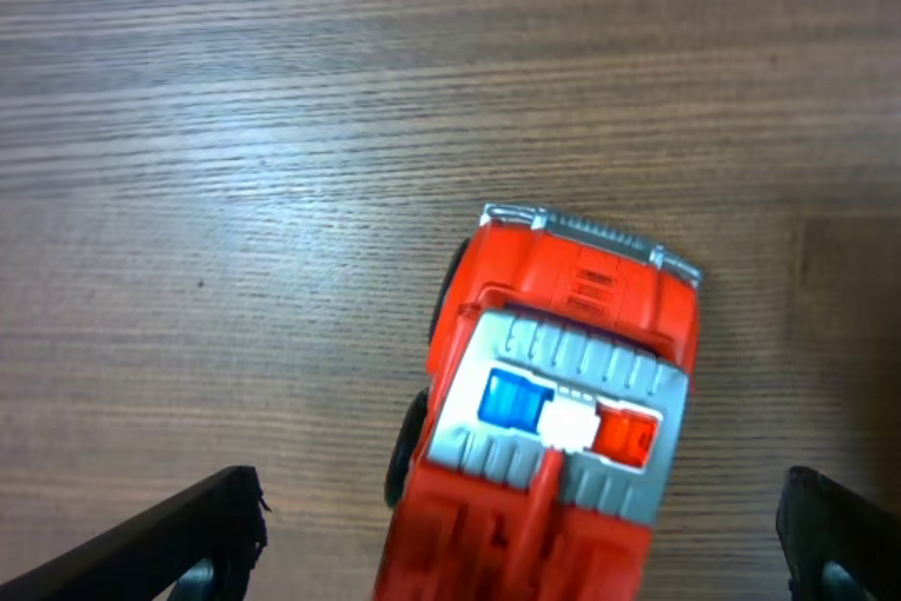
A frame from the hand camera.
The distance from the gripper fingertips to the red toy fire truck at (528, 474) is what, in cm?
0.6 cm
